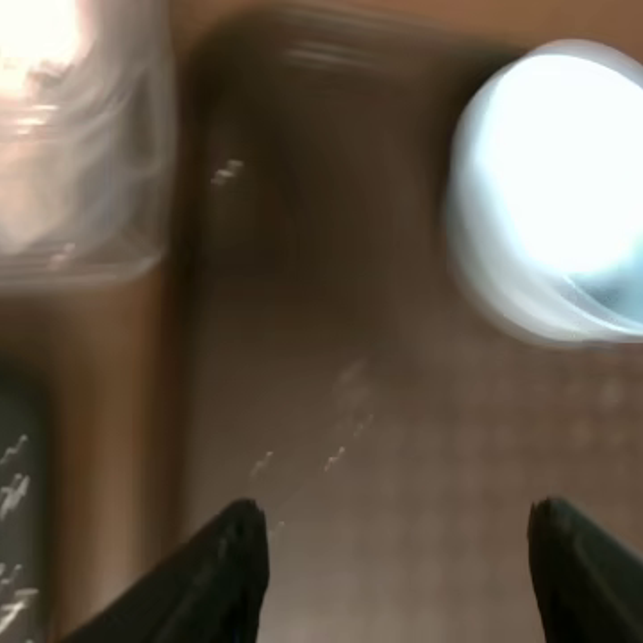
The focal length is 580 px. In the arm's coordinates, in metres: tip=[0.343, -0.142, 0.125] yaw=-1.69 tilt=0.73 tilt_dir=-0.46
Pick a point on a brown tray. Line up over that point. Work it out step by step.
Brown tray: at (395, 422)
Spot straight below the gripper: (288, 484)
Error right in the picture ≈ 0.041 m
Error up in the picture ≈ 0.024 m
Picture right, in the arm's axes = (cos(yaw), sin(yaw)) = (cos(-1.69), sin(-1.69)) = (-0.119, -0.993)
Picture up, in the arm's axes = (-sin(yaw), cos(yaw)) = (0.993, -0.119)
Move = error right × picture right + error up × picture up = 0.041 × (-0.119, -0.993) + 0.024 × (0.993, -0.119) = (0.019, -0.044) m
New position = tip + move = (0.343, -0.142) + (0.019, -0.044) = (0.362, -0.186) m
Length of the move = √(0.019² + (-0.044)²) = 0.048 m
Lined up before the move (within 0.02 m)? 0.048 ≥ 0.02, so no
